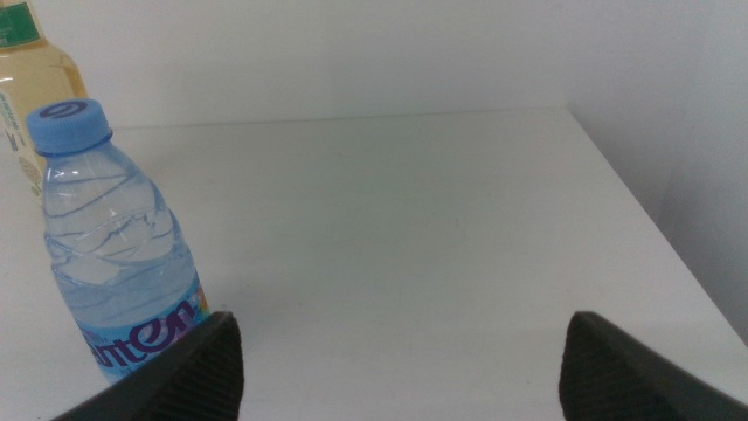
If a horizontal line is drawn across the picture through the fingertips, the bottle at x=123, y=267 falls above it.
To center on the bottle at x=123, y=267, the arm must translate left.
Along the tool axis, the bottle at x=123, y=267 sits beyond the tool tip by 4.9 inches.
